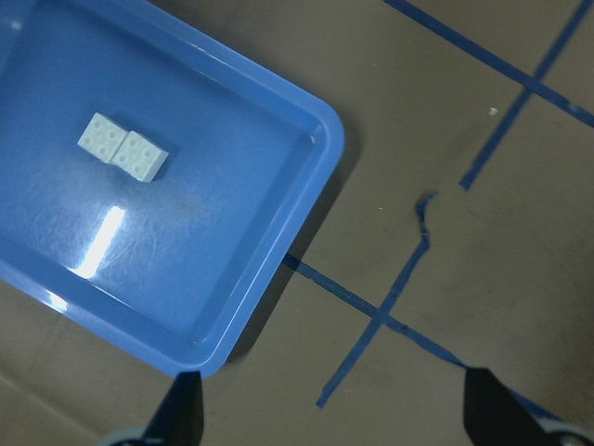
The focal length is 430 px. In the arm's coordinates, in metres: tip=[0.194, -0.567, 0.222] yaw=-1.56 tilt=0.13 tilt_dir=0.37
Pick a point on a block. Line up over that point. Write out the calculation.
Block: pixel (102, 138)
Going straight down, the gripper lands at: (325, 289)
Offset right in the image ≈ -0.189 m
Offset up in the image ≈ 0.137 m
Image right, in the arm's axes = (cos(yaw), sin(yaw)) = (cos(-1.56), sin(-1.56)) = (0.011, -1.000)
Image up, in the arm's axes = (-sin(yaw), cos(yaw)) = (1.000, 0.011)
Move = offset right * image right + offset up * image up = -0.189 * (0.011, -1.000) + 0.137 * (1.000, 0.011) = (0.135, 0.191) m
New position = tip + move = (0.194, -0.567) + (0.135, 0.191) = (0.329, -0.376) m
Distance to move = sqrt(0.135^2 + 0.191^2) = 0.234 m
Lined up before moving (within 0.02 m)? 0.234 >= 0.02, so no
